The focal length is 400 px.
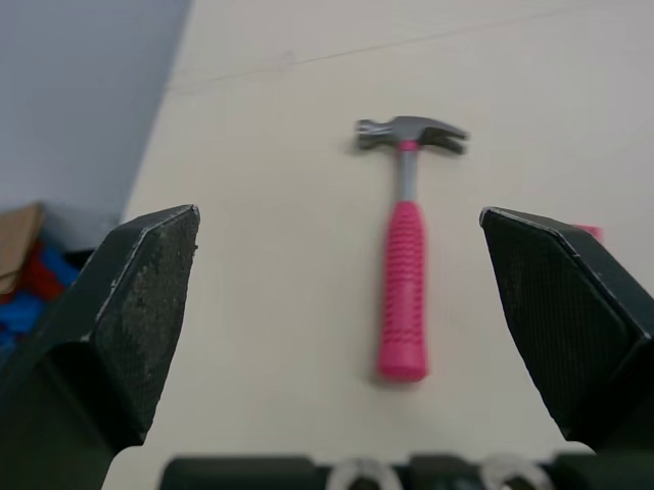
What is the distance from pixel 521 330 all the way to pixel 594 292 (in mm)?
22

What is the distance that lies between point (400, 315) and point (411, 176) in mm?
109

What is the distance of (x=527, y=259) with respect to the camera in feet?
0.256

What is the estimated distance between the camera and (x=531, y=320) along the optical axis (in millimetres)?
77

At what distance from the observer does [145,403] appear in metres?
0.067

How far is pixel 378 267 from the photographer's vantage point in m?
0.234

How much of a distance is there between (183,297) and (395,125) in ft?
0.752

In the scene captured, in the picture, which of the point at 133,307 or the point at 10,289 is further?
the point at 10,289

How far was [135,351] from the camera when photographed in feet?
0.209

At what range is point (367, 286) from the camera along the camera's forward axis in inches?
9.00

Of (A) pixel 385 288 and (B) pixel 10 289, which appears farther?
(B) pixel 10 289

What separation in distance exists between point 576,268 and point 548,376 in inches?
0.85

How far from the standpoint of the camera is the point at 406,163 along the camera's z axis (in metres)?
0.270

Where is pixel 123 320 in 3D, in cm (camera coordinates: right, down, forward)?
(-3.1, 1.1, 6.0)

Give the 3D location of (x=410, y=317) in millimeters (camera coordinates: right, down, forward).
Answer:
(41, 36, 197)

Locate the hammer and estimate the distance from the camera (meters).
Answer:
(406, 256), 0.220 meters

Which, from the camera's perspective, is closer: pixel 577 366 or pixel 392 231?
pixel 577 366

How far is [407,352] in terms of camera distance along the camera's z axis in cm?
18.5
